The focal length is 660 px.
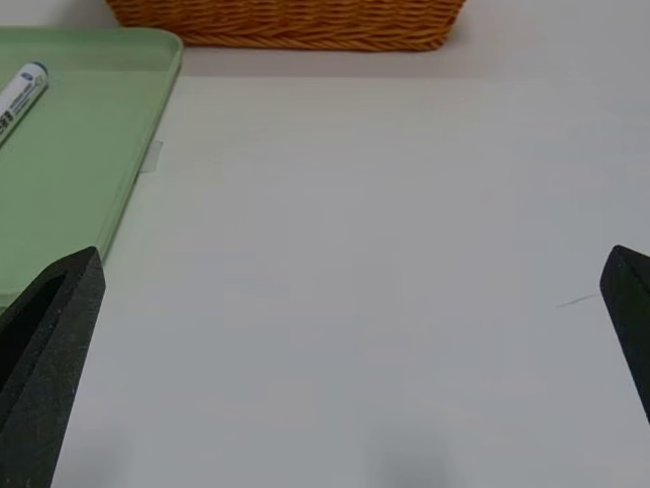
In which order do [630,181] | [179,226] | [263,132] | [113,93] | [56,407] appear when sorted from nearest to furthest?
[56,407], [179,226], [630,181], [263,132], [113,93]

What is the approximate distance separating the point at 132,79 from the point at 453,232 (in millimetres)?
231

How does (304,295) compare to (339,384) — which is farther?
(304,295)

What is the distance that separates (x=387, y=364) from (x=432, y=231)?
0.084 meters

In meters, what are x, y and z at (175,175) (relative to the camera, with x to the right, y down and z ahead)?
(-0.077, -0.035, 0.335)

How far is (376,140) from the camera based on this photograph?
36.6cm

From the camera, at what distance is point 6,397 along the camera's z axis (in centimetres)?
8.0

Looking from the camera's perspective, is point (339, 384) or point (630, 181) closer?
point (339, 384)

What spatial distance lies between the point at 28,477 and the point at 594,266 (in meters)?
0.259

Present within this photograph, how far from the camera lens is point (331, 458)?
20.9 cm

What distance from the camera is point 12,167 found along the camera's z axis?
33.4 cm

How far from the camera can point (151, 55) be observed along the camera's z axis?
1.438ft

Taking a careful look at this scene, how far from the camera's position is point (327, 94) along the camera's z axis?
408 millimetres

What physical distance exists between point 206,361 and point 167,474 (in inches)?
1.91

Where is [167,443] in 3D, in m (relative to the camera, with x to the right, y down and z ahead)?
(-0.053, 0.066, 0.211)

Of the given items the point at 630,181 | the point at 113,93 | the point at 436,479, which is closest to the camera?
the point at 436,479

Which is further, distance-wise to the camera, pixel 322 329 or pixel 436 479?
pixel 322 329

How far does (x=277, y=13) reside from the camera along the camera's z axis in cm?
43.7

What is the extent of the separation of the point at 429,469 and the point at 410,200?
148 millimetres

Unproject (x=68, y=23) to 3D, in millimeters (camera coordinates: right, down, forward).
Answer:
(-194, -165, 496)

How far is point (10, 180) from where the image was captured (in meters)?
0.324

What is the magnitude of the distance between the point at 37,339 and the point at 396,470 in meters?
0.144

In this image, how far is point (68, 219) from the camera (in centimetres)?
30.0
